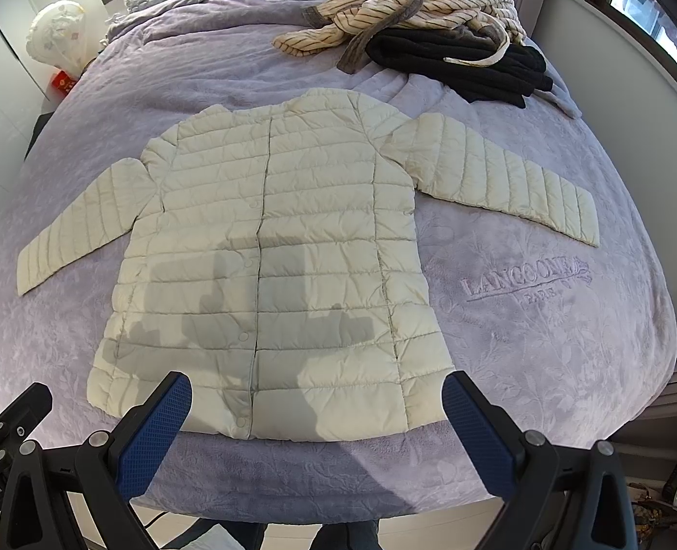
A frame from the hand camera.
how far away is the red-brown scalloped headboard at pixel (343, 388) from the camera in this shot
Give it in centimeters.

not in view

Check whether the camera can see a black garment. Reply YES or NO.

YES

